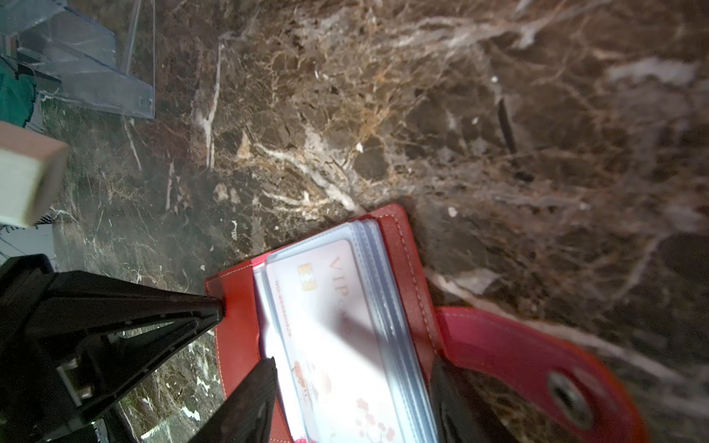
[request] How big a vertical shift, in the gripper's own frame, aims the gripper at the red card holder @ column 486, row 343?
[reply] About 0.014 meters up.
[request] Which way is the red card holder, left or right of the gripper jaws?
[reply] Going by the photo, right.
